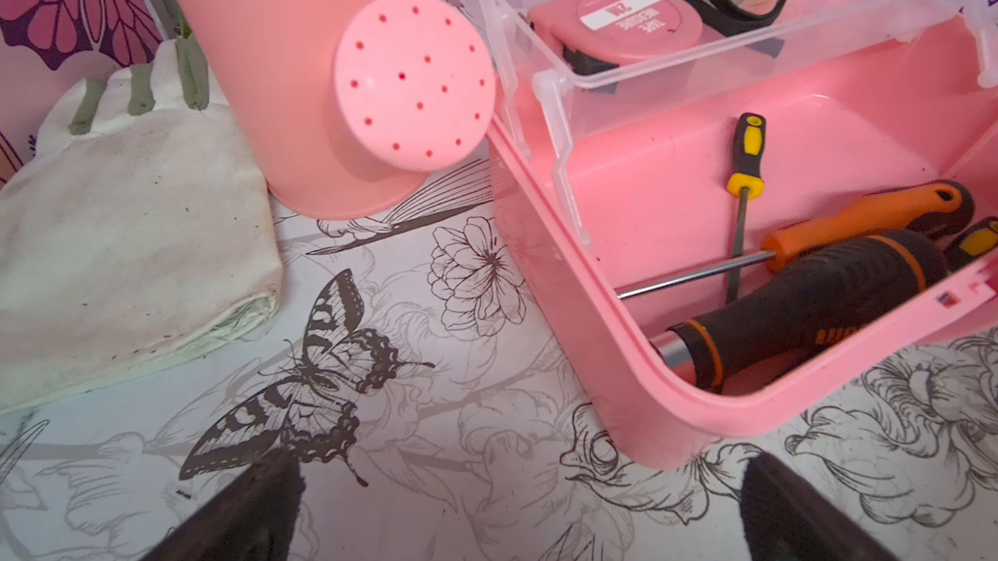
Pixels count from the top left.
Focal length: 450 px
<question>How far must I push the gripper forward so the fingertips line up with the black-and-yellow handle at (752, 126)?
(1) 40.7 cm (2) 18.8 cm</question>
<answer>2</answer>
<question>how far should the hand go to the side and up or down to be in front of the black-and-yellow handle at (752, 126)
(1) left 13.0 cm / up 1.7 cm (2) right 13.0 cm / up 1.7 cm</question>
<answer>2</answer>
<question>In the gripper's frame of reference, is the pink toolbox at (894, 96) up or down from the jaws' axis, and how much?
(1) up 3.1 cm (2) down 3.1 cm</question>
<answer>1</answer>
<question>How far to the side of the end effector does the pink toolbox at (894, 96) lie?
(1) right 21.4 cm (2) left 21.4 cm</question>
<answer>1</answer>
